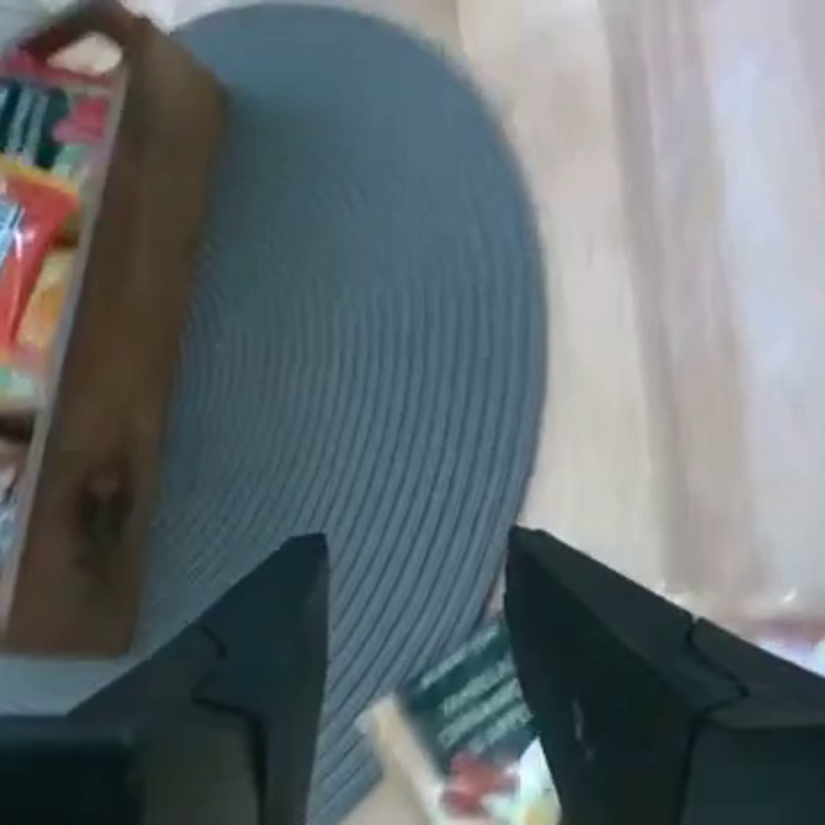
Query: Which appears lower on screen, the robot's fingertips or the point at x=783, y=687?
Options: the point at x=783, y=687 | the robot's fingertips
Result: the point at x=783, y=687
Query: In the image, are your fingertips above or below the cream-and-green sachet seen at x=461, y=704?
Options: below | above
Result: above
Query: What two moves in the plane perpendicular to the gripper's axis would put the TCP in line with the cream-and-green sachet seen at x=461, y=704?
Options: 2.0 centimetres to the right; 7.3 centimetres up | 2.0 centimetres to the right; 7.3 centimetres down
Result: 2.0 centimetres to the right; 7.3 centimetres down
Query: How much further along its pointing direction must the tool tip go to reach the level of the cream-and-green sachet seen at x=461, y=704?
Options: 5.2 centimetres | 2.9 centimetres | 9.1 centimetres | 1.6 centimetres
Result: 5.2 centimetres
